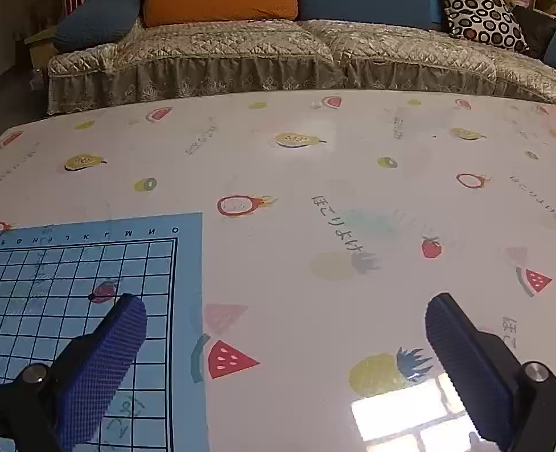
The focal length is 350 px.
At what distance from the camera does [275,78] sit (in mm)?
1095

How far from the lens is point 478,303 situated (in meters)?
0.257

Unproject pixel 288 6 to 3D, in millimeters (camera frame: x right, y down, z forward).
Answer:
(45, -1070, 1483)

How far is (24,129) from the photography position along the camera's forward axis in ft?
1.645

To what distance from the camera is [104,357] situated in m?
0.079

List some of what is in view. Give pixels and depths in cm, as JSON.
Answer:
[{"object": "table", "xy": [342, 193], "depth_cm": 37.0}]

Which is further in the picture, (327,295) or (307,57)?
(307,57)

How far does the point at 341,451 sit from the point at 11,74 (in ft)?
12.772

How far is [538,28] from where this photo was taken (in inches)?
56.78

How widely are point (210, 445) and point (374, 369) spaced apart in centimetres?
11.8

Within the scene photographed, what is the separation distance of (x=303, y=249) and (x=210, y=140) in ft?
0.742

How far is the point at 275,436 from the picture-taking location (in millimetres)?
186

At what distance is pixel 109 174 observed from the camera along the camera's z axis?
0.389 m

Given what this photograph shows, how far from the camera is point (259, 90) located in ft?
3.661

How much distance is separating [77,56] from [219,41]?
0.511 m

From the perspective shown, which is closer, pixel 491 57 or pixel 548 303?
pixel 548 303

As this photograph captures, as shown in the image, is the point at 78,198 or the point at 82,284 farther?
the point at 78,198

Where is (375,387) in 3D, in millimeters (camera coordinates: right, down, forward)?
(64, 108, 210)
